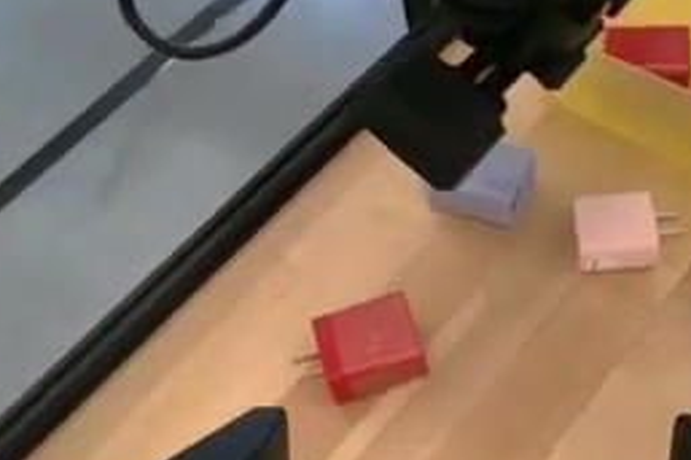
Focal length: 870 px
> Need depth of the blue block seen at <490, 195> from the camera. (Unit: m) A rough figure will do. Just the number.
0.52
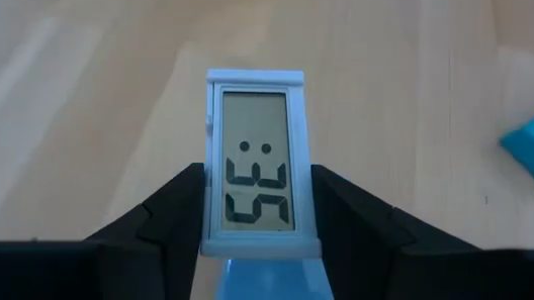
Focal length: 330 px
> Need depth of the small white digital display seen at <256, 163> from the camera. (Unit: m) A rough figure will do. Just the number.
0.11
